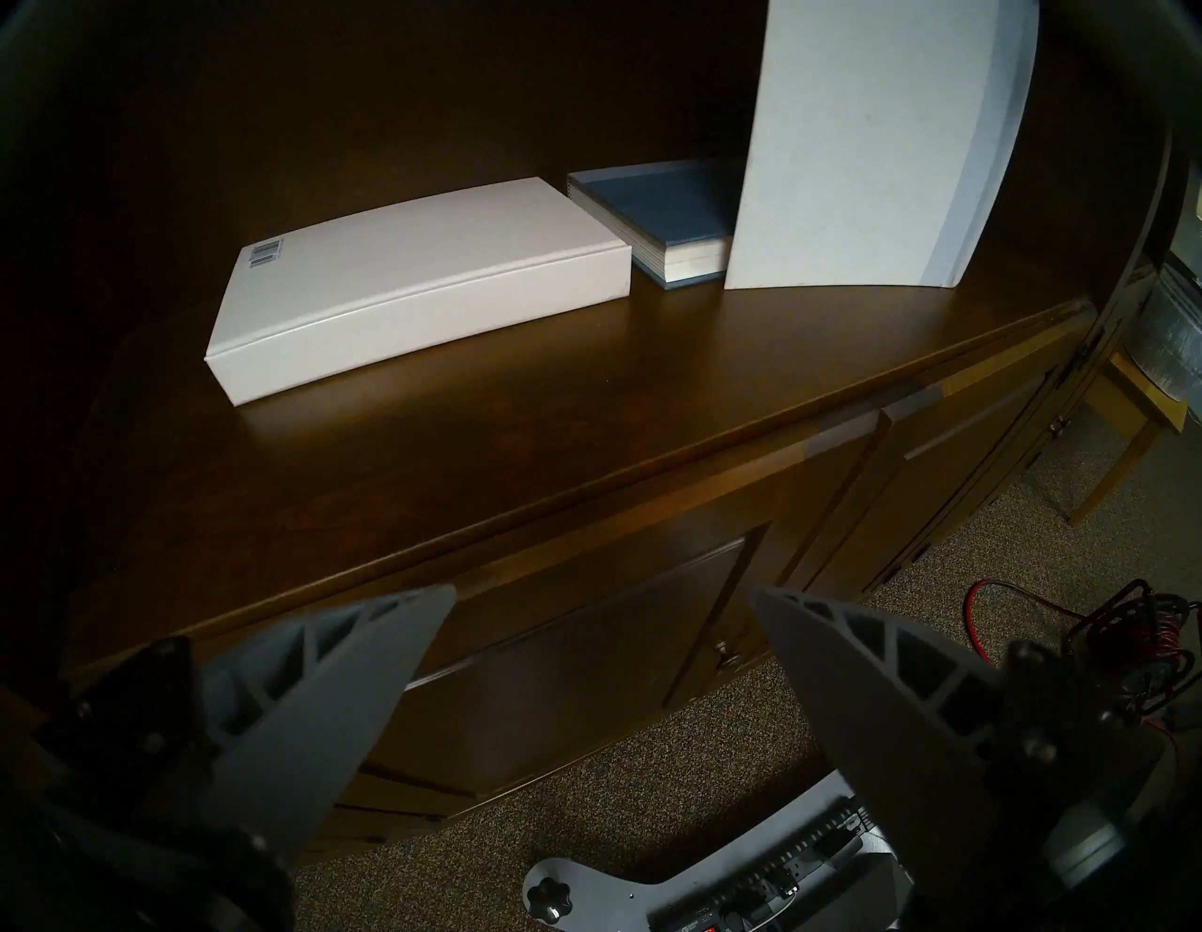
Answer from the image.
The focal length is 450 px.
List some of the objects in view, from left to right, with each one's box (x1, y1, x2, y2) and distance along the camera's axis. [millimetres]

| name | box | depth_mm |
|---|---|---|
| white box | [205, 178, 631, 405] | 222 |
| wooden cabinet | [343, 404, 878, 816] | 265 |
| blue book | [568, 159, 745, 288] | 295 |
| white box | [726, 0, 1039, 288] | 229 |
| wooden cabinet | [788, 306, 1096, 600] | 306 |

